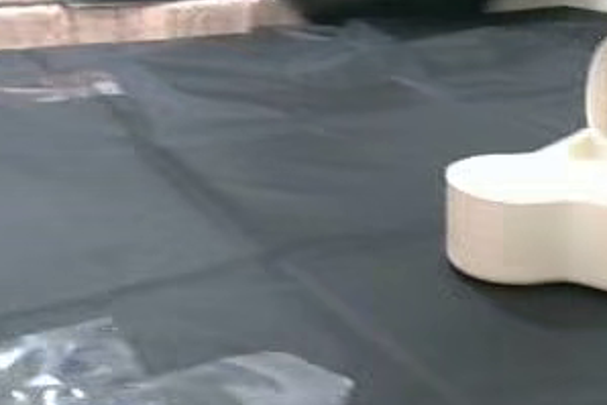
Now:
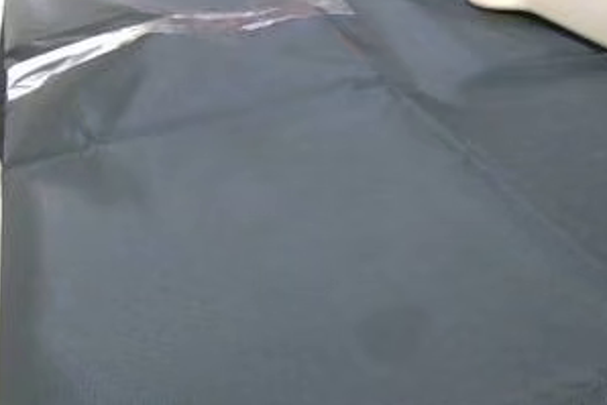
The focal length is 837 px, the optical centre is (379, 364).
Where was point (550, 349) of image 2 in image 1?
[190, 257]
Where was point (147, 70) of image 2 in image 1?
out of view
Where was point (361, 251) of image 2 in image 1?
[97, 220]
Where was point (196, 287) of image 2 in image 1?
out of view
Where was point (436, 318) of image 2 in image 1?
[132, 248]
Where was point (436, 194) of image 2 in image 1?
[150, 194]
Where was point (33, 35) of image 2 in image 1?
out of view
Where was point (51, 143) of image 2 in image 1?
out of view
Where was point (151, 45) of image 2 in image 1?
out of view
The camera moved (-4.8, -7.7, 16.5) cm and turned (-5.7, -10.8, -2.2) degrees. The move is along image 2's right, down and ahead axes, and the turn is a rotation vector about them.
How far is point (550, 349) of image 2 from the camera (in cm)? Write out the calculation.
Same point in image 1: (190, 257)
Lens distortion: small
Corrected for the turn = (190, 257) rotated by (5.7, 10.8, 2.2) degrees = (355, 170)
Parallax in x = 355 - 550 = -195 px
Pixels from centre = 355 - 379 = -24 px
Depth = (focal length * move right - pixels from centre * move ahead) / parallax = (837 * (-4.8) - (-24) * 16.5) / (-195) = (-4017.6 - (-396)) / (-195) = -3621.6 / (-195) = 18.6 cm
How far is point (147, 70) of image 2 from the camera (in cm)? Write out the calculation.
Same point in image 1: out of view, so can't triangulate
Depth by eye: about 36.7 cm
